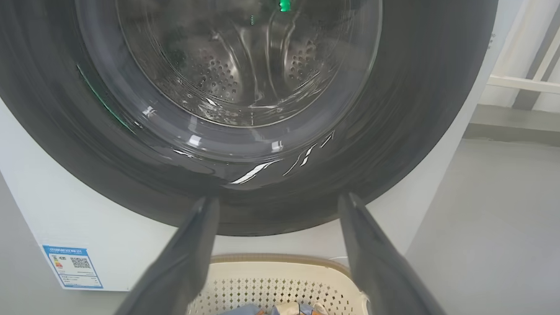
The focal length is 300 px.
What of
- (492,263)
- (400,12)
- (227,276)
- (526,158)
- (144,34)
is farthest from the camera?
(526,158)

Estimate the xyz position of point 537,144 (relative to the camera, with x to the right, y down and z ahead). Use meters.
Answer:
(1.153, -0.061, 1.310)

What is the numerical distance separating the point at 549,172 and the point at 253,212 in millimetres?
1277

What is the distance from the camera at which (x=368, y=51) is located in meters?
0.321

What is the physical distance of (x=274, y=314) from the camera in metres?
0.492

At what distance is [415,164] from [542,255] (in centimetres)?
69.3

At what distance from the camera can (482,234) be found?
78.2 cm

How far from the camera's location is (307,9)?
1.095 feet

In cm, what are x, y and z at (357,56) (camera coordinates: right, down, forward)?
(8.5, -11.0, 33.3)

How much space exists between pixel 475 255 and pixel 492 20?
644 millimetres

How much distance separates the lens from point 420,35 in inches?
11.25

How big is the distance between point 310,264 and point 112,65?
1.272ft

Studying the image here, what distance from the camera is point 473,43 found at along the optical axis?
0.909 ft

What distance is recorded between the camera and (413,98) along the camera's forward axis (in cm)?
31.2

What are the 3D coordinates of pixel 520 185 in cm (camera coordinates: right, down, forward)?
(82.9, 9.5, 100.7)

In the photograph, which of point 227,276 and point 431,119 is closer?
point 431,119

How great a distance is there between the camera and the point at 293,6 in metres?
0.336

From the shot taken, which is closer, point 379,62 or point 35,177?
point 379,62

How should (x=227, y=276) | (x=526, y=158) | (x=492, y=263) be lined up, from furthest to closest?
1. (x=526, y=158)
2. (x=492, y=263)
3. (x=227, y=276)

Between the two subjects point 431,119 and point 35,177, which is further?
point 35,177

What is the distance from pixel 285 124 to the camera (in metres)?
0.397

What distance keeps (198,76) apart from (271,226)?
0.210 m

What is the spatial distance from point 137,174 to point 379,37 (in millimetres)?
310
